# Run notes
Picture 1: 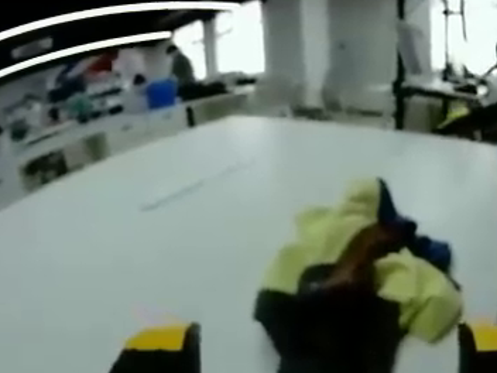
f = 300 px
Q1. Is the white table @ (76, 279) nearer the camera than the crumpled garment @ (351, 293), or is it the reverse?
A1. crumpled garment

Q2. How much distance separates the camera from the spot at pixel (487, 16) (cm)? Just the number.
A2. 281

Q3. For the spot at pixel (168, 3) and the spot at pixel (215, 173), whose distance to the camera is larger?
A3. spot at pixel (168, 3)

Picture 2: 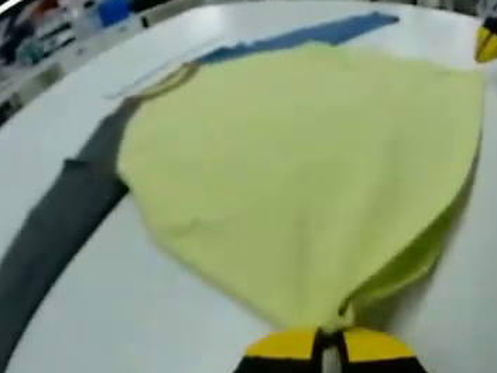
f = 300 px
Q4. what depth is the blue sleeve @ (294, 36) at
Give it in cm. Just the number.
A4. 50

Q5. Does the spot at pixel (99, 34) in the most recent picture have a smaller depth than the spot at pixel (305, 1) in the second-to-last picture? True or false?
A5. true

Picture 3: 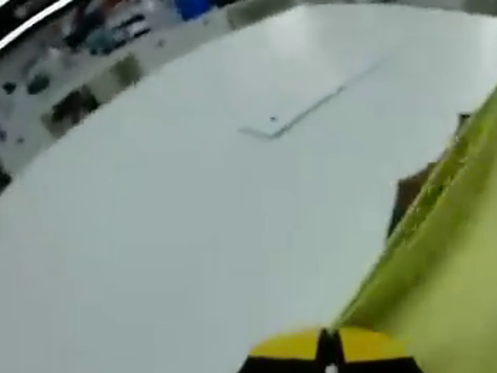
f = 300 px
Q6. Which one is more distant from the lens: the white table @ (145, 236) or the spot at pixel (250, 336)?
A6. white table @ (145, 236)

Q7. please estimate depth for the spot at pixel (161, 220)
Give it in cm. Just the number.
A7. 26

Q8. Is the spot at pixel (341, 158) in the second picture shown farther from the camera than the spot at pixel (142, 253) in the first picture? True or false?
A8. false

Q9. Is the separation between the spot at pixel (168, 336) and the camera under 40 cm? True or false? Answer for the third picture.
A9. true

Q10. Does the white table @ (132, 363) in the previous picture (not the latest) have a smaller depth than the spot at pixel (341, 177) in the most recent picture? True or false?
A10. true

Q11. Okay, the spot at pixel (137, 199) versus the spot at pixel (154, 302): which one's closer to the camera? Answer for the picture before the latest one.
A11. spot at pixel (154, 302)

